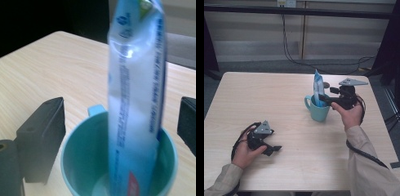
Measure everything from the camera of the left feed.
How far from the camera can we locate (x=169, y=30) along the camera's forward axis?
1.382 metres

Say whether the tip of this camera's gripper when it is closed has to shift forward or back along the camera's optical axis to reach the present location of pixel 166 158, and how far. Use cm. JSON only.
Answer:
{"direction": "forward", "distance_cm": 3.5}

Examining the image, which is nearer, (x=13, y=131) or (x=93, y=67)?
(x=13, y=131)

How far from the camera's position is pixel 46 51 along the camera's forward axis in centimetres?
51.7

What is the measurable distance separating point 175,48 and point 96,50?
1.232 metres

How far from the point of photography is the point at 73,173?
15.8 cm

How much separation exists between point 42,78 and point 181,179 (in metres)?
0.341

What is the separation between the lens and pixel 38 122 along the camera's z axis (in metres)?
0.073

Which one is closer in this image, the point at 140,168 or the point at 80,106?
the point at 140,168

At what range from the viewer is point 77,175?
0.544 feet

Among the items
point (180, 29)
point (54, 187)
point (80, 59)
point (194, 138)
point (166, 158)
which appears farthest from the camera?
point (180, 29)

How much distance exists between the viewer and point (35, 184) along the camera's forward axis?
22.9cm

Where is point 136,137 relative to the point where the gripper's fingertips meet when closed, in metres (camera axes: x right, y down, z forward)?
(0.012, 0.020, 0.005)

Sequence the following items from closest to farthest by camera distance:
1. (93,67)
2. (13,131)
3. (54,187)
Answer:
(54,187) → (13,131) → (93,67)

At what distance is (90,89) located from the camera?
0.357m

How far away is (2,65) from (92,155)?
1.398 ft

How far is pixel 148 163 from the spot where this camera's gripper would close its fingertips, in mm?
45

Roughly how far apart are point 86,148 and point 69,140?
2.8 centimetres

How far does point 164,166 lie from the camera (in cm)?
14.9

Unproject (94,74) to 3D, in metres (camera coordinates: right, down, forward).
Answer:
(-0.008, -0.051, 0.392)

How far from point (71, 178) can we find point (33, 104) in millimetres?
233

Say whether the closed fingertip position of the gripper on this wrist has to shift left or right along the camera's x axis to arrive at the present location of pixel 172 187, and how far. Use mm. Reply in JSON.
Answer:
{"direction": "right", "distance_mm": 73}

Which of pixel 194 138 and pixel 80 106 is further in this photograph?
pixel 80 106

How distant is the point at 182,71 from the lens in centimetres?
35.4

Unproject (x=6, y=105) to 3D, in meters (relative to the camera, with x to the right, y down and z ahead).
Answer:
(-0.183, 0.015, 0.362)

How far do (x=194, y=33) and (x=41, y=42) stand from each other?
1170 mm

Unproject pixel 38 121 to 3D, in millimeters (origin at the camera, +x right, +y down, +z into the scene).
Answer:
(-24, 10, 74)
